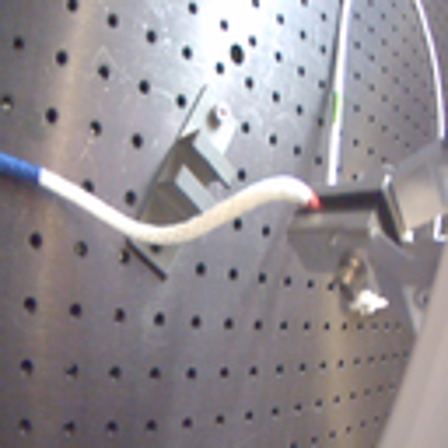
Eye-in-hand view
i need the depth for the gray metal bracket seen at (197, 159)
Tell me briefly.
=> Estimated at 7.5 in.
